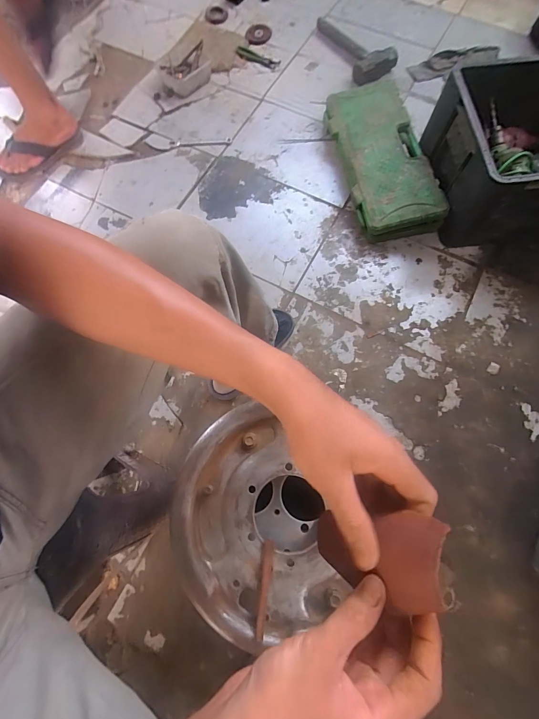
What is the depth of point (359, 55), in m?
1.01
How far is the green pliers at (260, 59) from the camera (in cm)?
104.9
